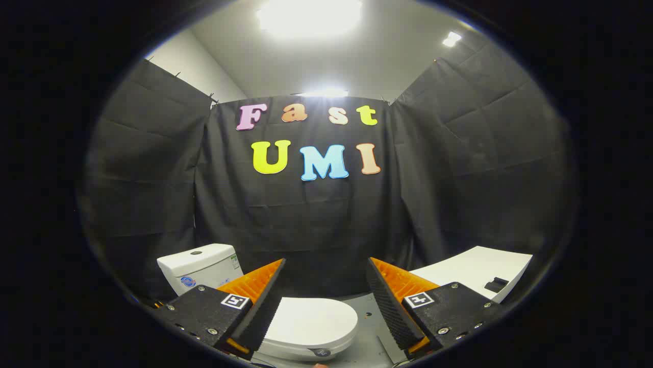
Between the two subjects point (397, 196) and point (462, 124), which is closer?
point (462, 124)

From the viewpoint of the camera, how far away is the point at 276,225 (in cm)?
108.2

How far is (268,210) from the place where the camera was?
43.40 inches

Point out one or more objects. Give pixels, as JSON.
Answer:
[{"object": "closed toilet lid", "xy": [311, 321]}]

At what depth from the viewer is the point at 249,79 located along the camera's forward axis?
2.181 m

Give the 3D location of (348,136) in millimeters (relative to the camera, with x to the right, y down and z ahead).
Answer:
(147, -535, 1364)

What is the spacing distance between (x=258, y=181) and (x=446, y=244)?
1.343 meters

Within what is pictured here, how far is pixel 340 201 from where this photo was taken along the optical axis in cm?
118.5

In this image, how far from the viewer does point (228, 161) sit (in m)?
1.143

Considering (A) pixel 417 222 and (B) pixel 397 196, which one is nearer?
(A) pixel 417 222

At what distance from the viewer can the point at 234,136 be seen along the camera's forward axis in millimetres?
1204

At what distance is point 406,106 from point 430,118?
0.394 m

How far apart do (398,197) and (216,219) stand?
139.2 cm

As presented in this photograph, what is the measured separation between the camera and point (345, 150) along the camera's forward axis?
4.322ft

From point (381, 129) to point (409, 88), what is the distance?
1.795 ft

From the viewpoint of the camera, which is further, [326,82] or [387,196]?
[326,82]

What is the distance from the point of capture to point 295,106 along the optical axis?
140.4cm

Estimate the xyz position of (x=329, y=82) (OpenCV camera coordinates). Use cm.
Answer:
(-4.3, -230.4, 248.6)
